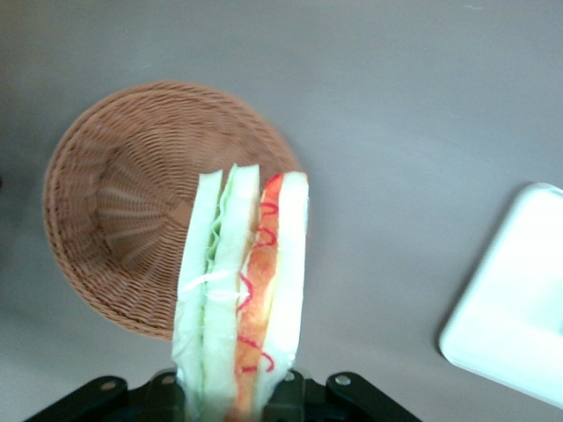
Compute the depth of the basket at (113, 210) in camera coordinates. I need it in m.
0.417
Compute the depth of the spot at pixel (486, 207) in camera coordinates. I need it in m.
0.436
Compute the depth of the sandwich at (242, 289) in camera coordinates. I need it in m.
0.110
Compute the depth of the spot at pixel (239, 127) in camera coordinates. I need it in m.
0.374
Compute the depth of the spot at pixel (64, 44) in camera coordinates. I need it in m.
0.391
Compute the depth of the spot at pixel (128, 124) in camera coordinates. I need it in m.
0.382
